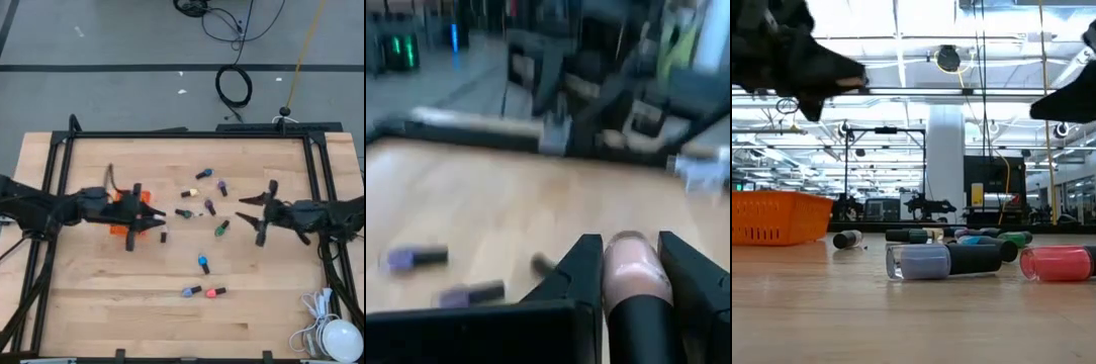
Of the pale pink nail polish bottle located at (628, 265) and the spot at pixel (395, 39), is the latter farther from the camera? Yes
Camera distance of the spot at pixel (452, 171)? 55.0 cm
Given 100 cm, is the spot at pixel (420, 146) nearer the camera than that? Yes
